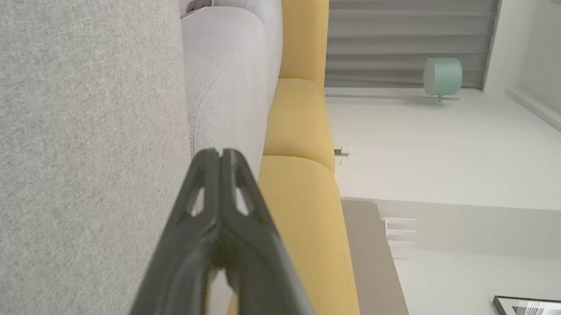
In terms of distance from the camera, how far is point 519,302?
190.4 cm

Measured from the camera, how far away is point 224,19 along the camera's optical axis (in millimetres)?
1254

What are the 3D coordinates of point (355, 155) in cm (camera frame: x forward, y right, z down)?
(256.9, 43.4, -1.4)

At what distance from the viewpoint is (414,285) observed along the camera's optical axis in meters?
1.99

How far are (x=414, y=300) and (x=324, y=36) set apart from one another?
1.70 m

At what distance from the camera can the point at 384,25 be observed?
11.624 feet

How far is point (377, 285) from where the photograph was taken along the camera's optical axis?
1.60 metres

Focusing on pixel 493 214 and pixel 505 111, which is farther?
pixel 505 111

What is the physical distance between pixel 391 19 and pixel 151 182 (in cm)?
358.2

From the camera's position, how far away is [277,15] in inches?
84.10

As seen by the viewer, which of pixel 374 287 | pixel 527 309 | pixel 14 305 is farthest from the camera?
pixel 527 309

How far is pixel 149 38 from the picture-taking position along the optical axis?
0.864 ft

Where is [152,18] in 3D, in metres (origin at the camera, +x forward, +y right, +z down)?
(0.271, -0.087, -0.096)

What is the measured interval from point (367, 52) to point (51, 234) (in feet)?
12.15

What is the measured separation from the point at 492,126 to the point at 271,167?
78.62 inches

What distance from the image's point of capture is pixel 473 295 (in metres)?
1.96

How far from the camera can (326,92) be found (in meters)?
3.71

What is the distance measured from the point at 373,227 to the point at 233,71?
1274mm

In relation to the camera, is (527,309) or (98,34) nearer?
(98,34)

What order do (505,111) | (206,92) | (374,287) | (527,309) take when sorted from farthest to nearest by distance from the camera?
(505,111)
(527,309)
(374,287)
(206,92)

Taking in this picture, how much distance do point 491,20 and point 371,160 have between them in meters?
1.91

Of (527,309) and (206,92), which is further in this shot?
(527,309)

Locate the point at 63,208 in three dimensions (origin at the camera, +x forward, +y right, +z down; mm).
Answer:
(173, -95, 23)
